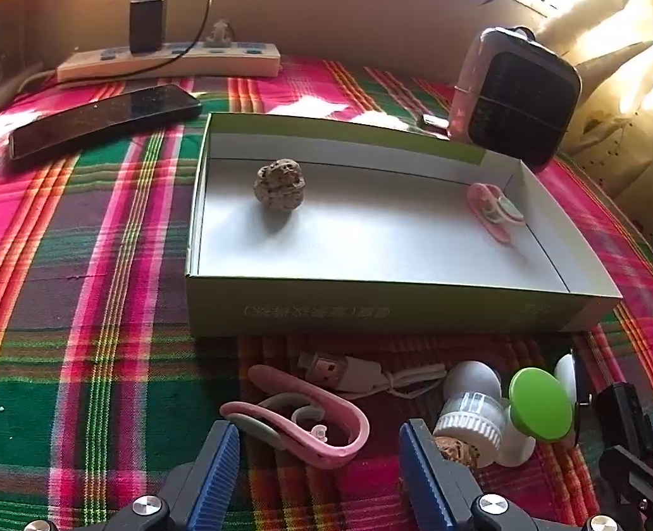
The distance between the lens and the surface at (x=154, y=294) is 6.4 inches.
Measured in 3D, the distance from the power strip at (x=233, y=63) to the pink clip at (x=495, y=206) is 12.2 inches.
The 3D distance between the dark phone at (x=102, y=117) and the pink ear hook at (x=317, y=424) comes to 11.0 inches.
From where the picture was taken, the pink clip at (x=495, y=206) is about 9.8 inches away.
